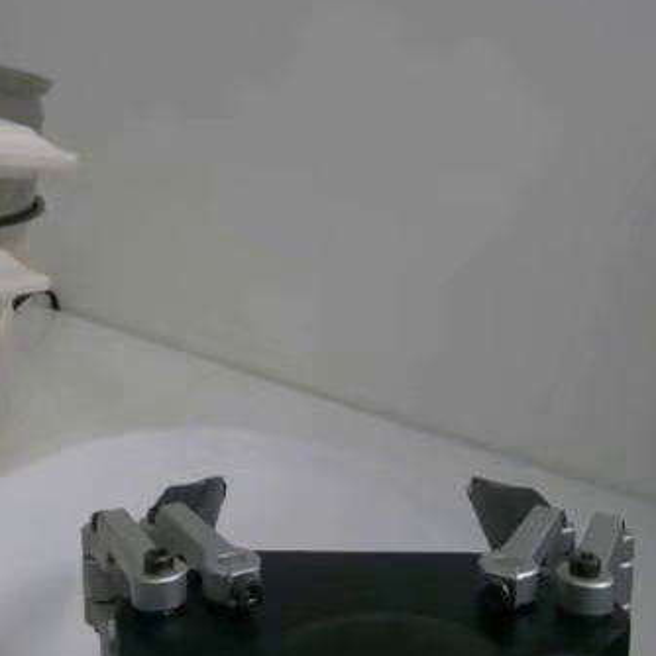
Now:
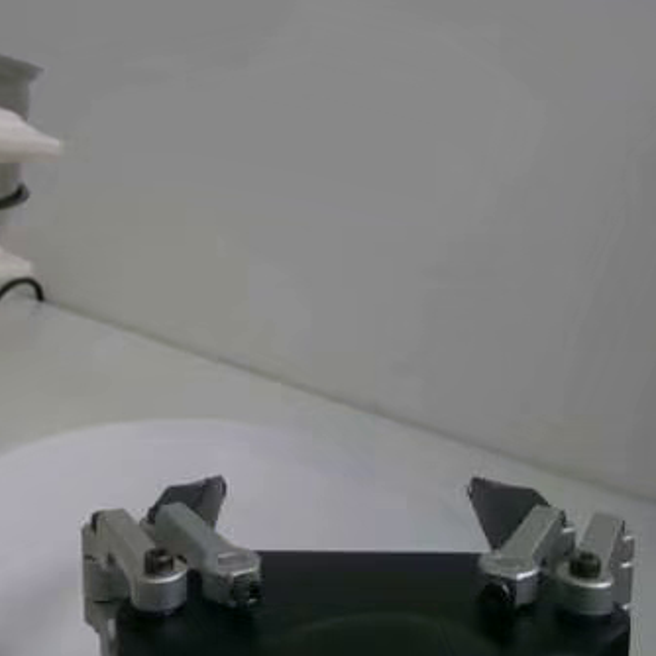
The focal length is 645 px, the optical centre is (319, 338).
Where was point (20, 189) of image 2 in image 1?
[36, 202]
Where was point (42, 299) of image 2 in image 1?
[57, 308]
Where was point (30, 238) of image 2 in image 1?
[45, 247]
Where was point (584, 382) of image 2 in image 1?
[600, 386]
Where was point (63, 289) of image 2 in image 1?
[79, 296]
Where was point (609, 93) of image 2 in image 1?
[624, 95]
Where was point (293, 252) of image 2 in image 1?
[306, 258]
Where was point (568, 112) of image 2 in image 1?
[582, 116]
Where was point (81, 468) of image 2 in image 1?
[99, 480]
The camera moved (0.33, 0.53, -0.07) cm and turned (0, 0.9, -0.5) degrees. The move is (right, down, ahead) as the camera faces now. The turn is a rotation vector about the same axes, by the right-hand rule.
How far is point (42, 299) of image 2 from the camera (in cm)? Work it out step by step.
Same point in image 1: (57, 308)
Lens distortion: small
With the camera's turn undone = (57, 308) rotated by (0, -0.9, 0.5) degrees = (45, 305)
Parallax in y = 305 - 299 = 6 px, too small to triangulate
Estimated depth ≈ 65.0 cm
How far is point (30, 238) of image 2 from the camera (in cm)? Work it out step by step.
Same point in image 1: (45, 247)
Lens distortion: small
With the camera's turn undone = (45, 247) rotated by (0, -0.9, 0.5) degrees = (34, 244)
Parallax in y = 244 - 238 = 6 px, too small to triangulate
Estimated depth ≈ 63.8 cm
